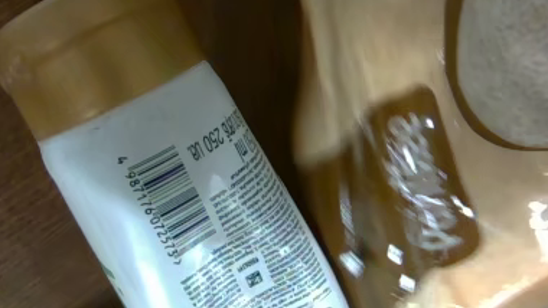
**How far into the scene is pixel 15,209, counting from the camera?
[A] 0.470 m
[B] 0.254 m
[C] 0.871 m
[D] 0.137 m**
[D] 0.137 m

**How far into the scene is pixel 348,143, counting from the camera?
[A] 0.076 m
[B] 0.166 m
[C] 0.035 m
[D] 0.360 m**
[B] 0.166 m

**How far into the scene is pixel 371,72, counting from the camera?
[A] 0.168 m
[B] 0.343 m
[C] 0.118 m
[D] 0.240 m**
[A] 0.168 m

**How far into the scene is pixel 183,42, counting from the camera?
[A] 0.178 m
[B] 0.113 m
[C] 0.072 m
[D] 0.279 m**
[B] 0.113 m

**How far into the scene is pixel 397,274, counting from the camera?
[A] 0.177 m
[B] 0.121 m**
[A] 0.177 m

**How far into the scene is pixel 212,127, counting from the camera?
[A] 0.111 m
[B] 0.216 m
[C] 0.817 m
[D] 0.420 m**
[A] 0.111 m

